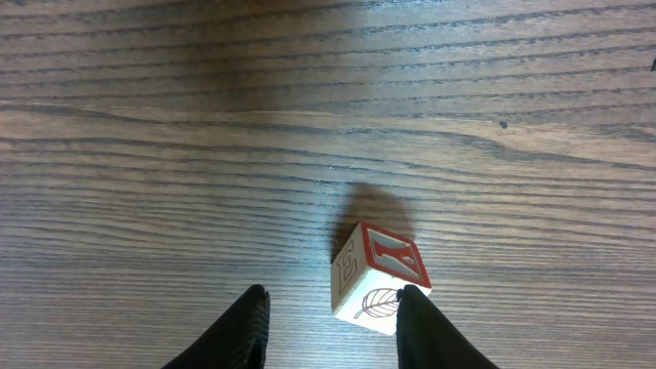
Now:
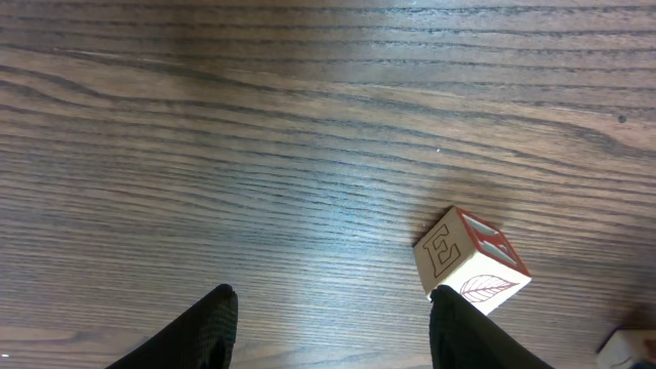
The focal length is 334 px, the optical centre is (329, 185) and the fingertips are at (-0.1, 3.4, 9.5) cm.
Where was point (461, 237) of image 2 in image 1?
[359, 252]
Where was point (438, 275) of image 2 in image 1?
[341, 291]
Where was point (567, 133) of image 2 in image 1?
[453, 142]
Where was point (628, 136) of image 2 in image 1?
[515, 141]
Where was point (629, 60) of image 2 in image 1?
[492, 69]
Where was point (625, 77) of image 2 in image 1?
[493, 85]
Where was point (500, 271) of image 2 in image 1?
[397, 284]
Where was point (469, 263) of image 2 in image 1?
[363, 278]
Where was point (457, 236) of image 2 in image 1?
[357, 251]
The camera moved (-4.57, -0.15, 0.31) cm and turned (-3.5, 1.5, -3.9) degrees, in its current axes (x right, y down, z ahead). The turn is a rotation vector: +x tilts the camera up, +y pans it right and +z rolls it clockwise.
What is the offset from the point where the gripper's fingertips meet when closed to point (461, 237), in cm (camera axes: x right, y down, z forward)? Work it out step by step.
Match in image 1: (359, 252)
Lens distortion: small
Without the rotation = (359, 252) rotated by (3.5, -1.5, 3.9) degrees = (346, 232)
Shift in x = 346 - 461 = -115 px
Pixels from centre = 346 - 329 = 17 px
Depth = (focal length * move right - pixels from centre * move ahead) / shift = (334 * (-4.57) - 17 * 0.31) / (-115) = (-1526.38 - 5.27) / (-115) = -1531.65 / (-115) = 13.3 cm
Right of the camera = (x - centre x) * depth / focal length = (461 - 329) * 13.3 / 334 = 5.3 cm
Down from the camera = (y - centre y) * depth / focal length = (237 - 185) * 13.3 / 334 = 2.1 cm
From the fingertips = (right, down, depth) - fingertips = (5.3, 2.1, 13.3) - (-0.1, 3.4, 9.5) = (5.4, -1.3, 3.8) cm
Between the fingers? no
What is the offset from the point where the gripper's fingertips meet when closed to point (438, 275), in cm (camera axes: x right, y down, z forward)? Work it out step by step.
Match in image 1: (341, 291)
Lens distortion: small
Without the rotation = (341, 291) rotated by (3.5, -1.5, 3.9) degrees = (326, 269)
Shift in x = 326 - 438 = -112 px
Pixels from centre = 326 - 329 = -3 px
Depth = (focal length * move right - pixels from centre * move ahead) / shift = (334 * (-4.57) - (-3) * 0.31) / (-112) = (-1526.38 - (-0.93)) / (-112) = -1525.45 / (-112) = 13.6 cm
Right of the camera = (x - centre x) * depth / focal length = (438 - 329) * 13.6 / 334 = 4.4 cm
Down from the camera = (y - centre y) * depth / focal length = (275 - 185) * 13.6 / 334 = 3.7 cm
From the fingertips = (right, down, depth) - fingertips = (4.4, 3.7, 13.6) - (-0.1, 3.4, 9.5) = (4.5, 0.3, 4.1) cm
Between the fingers? no
